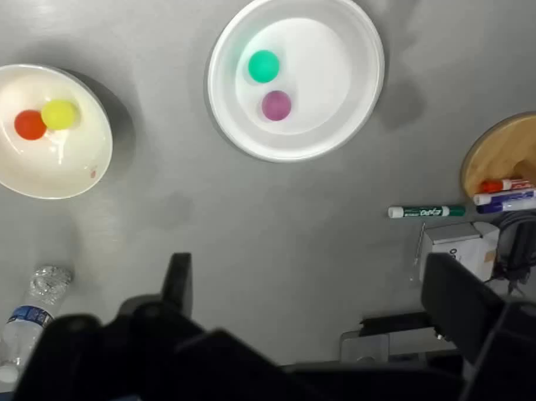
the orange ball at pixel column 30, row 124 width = 3.6 centimeters.
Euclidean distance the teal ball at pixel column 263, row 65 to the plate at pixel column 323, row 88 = 9.7 centimeters.
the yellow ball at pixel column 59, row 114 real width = 4.5 centimeters.
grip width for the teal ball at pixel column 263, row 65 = 3.9 centimeters.
